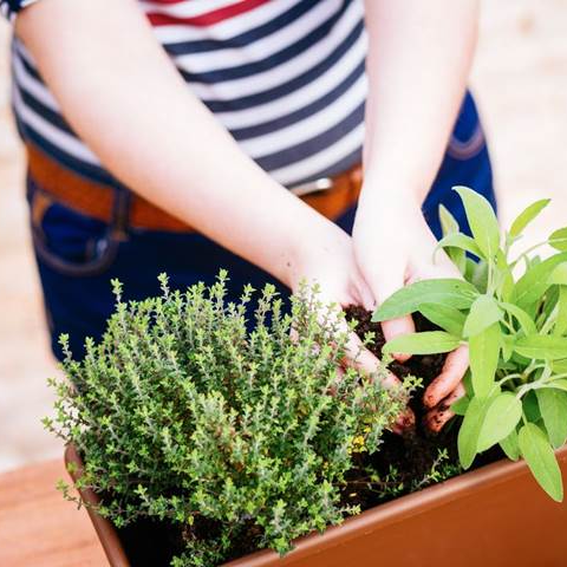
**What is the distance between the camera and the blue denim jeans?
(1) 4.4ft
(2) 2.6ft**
(1)

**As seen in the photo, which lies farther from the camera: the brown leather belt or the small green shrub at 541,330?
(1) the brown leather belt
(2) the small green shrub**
(1)

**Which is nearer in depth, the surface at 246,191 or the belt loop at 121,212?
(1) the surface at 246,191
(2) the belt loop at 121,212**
(1)

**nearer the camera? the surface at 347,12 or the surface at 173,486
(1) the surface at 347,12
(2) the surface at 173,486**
(2)

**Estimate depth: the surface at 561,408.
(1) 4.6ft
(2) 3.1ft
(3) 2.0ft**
(2)

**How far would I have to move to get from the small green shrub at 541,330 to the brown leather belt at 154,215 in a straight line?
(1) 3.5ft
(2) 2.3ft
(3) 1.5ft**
(3)

